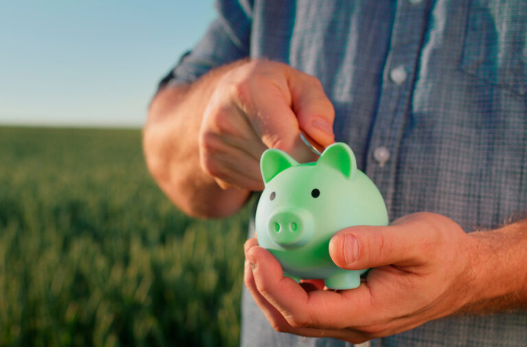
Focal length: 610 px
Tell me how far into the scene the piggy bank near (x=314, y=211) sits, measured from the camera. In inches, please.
14.9 inches
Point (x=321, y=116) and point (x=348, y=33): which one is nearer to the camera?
point (x=321, y=116)
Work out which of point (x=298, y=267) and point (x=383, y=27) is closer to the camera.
point (x=298, y=267)
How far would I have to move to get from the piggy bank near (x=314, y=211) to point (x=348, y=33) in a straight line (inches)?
7.3 inches
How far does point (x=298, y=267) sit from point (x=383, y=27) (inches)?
8.4 inches
